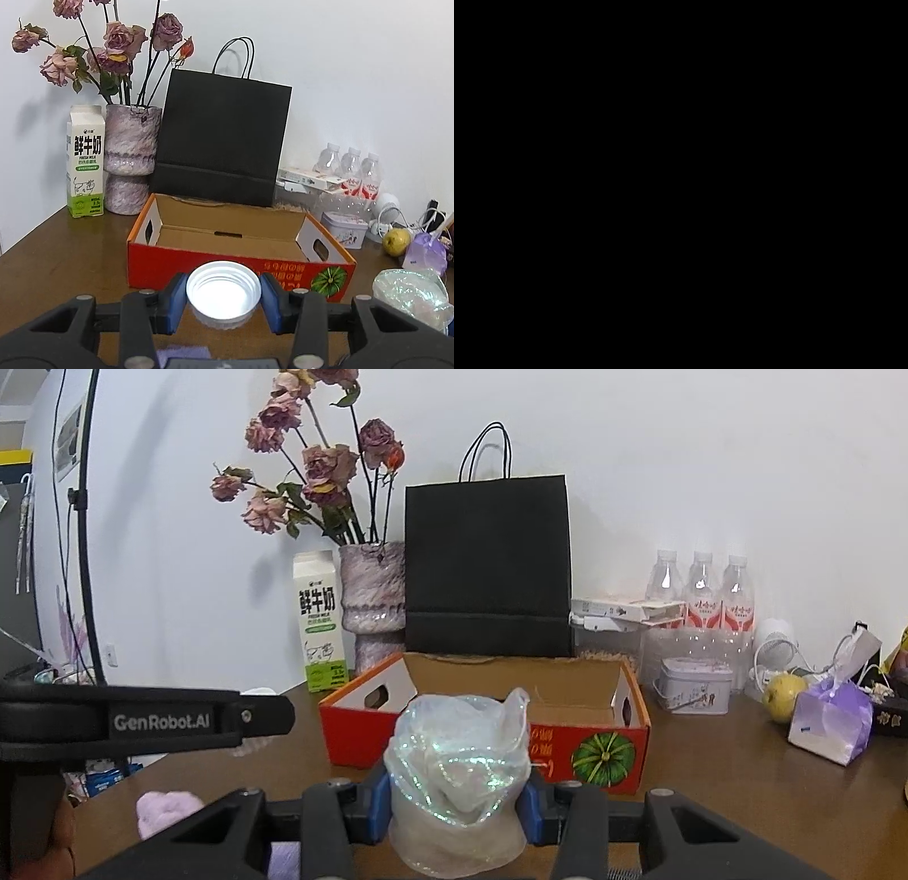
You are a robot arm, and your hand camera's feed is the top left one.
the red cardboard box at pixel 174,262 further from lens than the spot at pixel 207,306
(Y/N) Y
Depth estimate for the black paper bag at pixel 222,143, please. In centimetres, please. about 58.5 centimetres
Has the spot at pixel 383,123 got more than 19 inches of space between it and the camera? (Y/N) Y
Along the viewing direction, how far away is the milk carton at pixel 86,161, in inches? about 21.1 inches
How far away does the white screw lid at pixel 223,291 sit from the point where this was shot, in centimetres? about 13.5 centimetres
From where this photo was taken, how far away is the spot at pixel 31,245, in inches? about 16.1 inches
